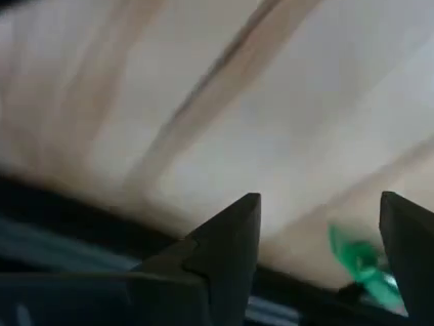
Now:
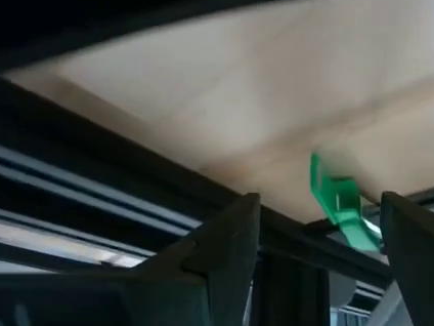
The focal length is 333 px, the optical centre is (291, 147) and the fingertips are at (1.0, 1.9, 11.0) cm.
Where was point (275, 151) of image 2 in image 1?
[299, 229]
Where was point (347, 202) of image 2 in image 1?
[366, 262]
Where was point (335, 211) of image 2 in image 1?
[357, 271]
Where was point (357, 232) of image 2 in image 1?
[380, 286]
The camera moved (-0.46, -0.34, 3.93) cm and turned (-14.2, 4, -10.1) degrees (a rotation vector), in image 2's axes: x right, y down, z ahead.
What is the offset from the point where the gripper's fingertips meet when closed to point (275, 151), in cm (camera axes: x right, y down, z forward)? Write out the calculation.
Match in image 1: (299, 229)
Lens distortion: small
Without the rotation = (299, 229) rotated by (14.2, -4, 10.1) degrees = (269, 143)
Disparity in y = 143 - 151 = -8 px, too small to triangulate
Estimated depth: about 14.1 cm
Right of the camera = (x - centre x) * depth / focal length = (275 - 291) * 14.1 / 333 = -0.7 cm
Down from the camera = (y - centre y) * depth / focal length = (151 - 147) * 14.1 / 333 = 0.2 cm
From the fingertips = (right, down, depth) - fingertips = (-0.7, 0.2, 14.1) - (1.0, 1.9, 11.0) = (-1.7, -1.7, 3.1) cm
Between the fingers? no
